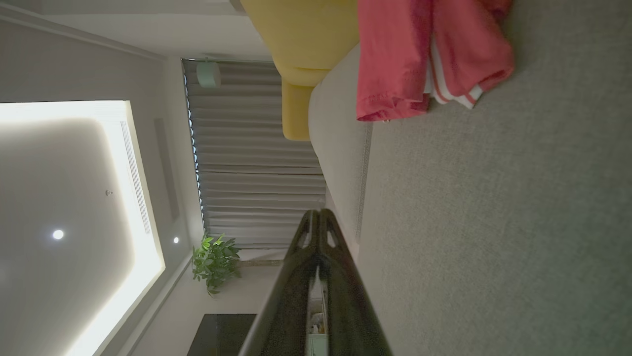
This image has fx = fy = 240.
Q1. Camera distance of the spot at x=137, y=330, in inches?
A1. 102.4

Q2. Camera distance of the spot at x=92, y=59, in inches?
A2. 85.4

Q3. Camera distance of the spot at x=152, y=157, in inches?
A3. 124.4

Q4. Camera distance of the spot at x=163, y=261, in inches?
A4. 128.0

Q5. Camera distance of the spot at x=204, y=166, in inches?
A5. 149.1

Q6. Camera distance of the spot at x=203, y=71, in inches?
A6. 110.6

